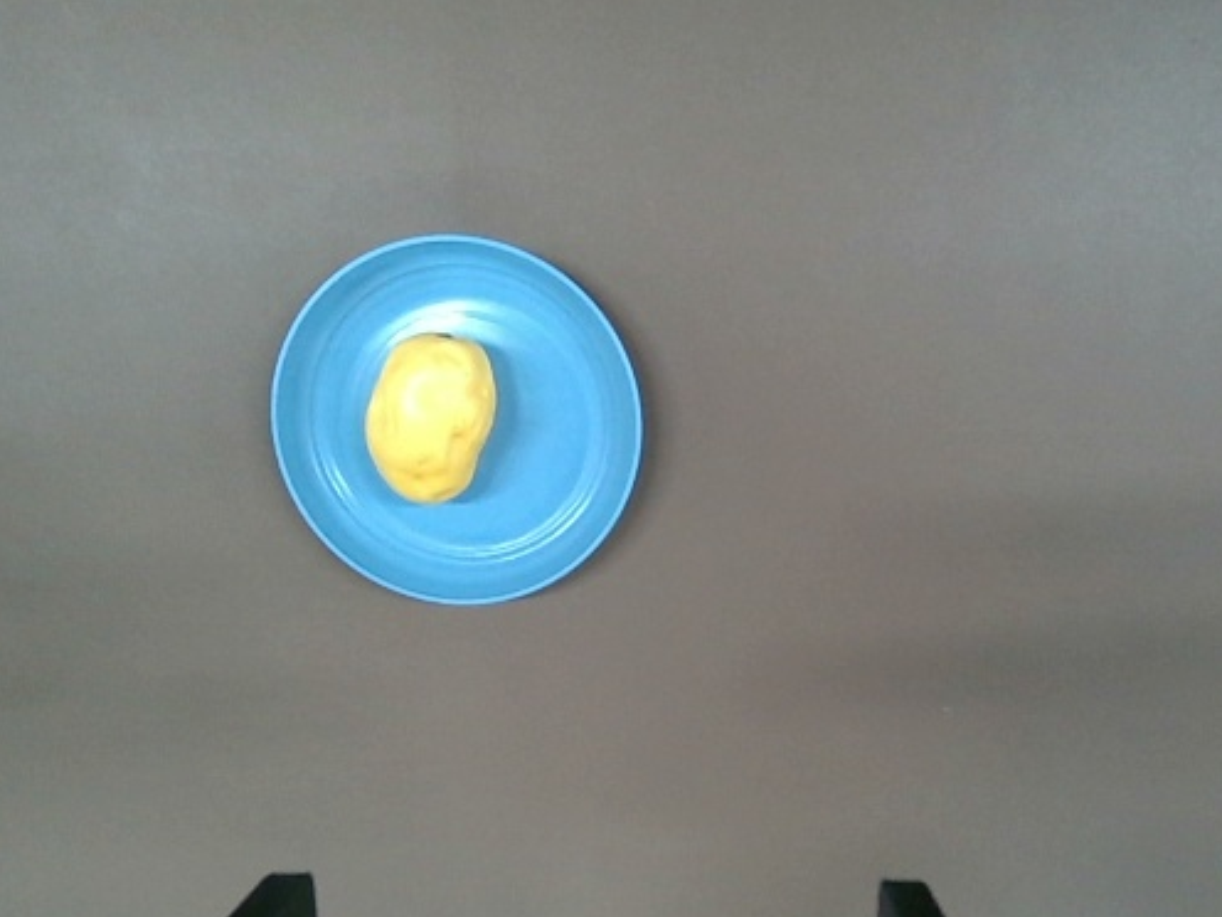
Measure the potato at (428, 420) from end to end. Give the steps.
True size ≈ 8.6 cm
Endpoints: (404, 495), (456, 338)
Size in pixels = sqrt((456 - 404)^2 + (495 - 338)^2) = 165 px
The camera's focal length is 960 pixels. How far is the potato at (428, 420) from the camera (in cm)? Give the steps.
Depth = focal length * true size / size in pixels = 960 * 8.6 / 165 = 50.0 cm
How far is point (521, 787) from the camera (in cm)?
59.4
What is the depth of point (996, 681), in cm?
58.0
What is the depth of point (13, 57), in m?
0.49
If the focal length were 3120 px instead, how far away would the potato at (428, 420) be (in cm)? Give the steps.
Depth = focal length * true size / size in pixels = 3120 * 8.6 / 165 = 162.6 cm
